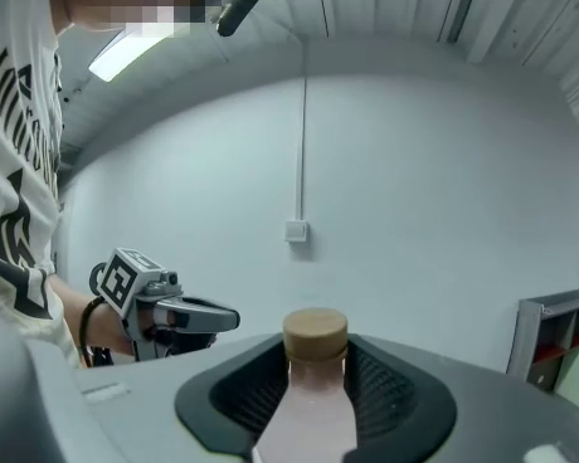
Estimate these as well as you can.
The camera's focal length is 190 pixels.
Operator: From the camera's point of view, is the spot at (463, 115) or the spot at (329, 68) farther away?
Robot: spot at (329, 68)
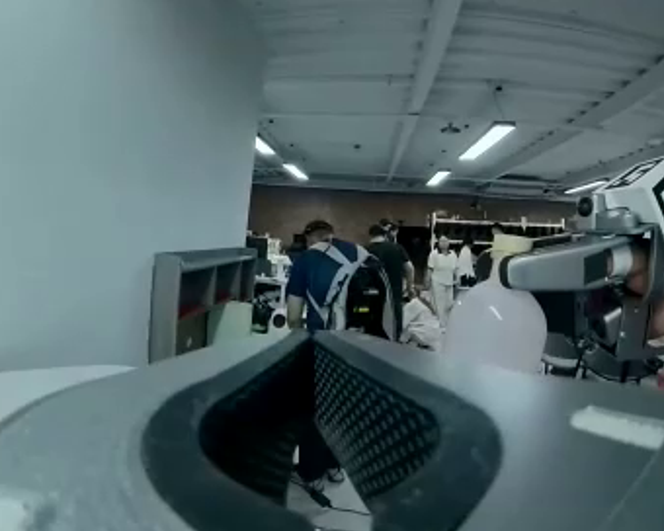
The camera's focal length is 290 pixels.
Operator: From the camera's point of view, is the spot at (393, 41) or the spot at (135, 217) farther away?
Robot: spot at (393, 41)
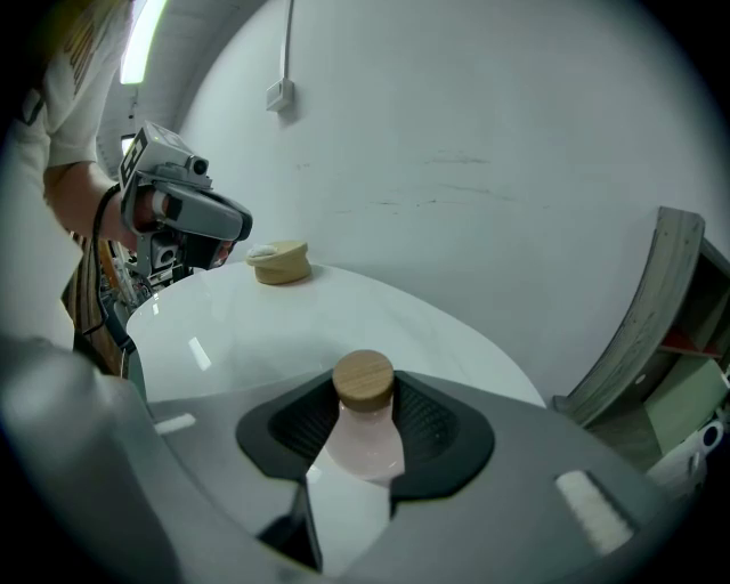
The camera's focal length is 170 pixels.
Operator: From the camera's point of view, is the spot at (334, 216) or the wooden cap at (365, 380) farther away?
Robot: spot at (334, 216)
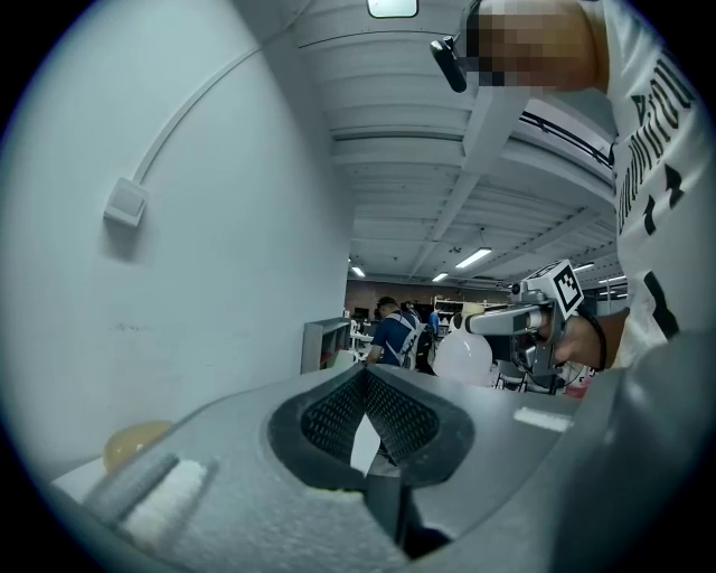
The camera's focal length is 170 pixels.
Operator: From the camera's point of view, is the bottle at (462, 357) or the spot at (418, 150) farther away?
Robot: spot at (418, 150)
